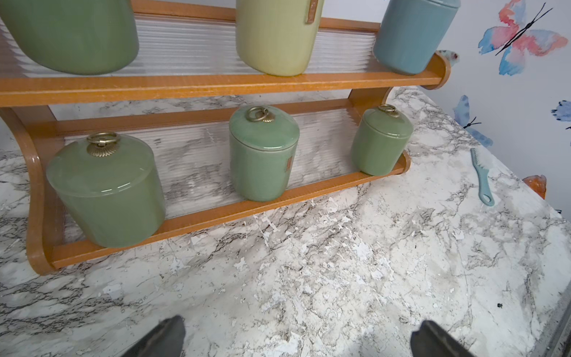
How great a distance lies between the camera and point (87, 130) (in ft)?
1.08

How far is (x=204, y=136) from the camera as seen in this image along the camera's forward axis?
15.11 inches

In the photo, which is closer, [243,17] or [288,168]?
[243,17]

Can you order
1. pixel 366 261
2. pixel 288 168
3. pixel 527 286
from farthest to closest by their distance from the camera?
1. pixel 527 286
2. pixel 366 261
3. pixel 288 168

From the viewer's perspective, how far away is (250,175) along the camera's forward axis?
0.931 feet

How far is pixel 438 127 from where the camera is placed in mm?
575

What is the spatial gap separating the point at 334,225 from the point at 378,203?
0.313ft

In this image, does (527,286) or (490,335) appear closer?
(490,335)

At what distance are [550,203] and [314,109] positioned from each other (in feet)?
1.93

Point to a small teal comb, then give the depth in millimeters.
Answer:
(481, 177), 491 millimeters

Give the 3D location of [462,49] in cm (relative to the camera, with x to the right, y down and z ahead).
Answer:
(45.6, -31.1, 62.5)

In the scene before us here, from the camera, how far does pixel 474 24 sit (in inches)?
23.42

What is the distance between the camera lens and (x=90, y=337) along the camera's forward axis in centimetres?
21.9

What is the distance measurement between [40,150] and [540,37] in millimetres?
859

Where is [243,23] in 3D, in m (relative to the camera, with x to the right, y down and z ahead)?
(-0.037, -0.128, 0.224)

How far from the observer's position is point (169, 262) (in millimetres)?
271

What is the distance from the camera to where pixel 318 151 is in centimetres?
42.4

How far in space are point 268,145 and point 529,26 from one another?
25.80 inches
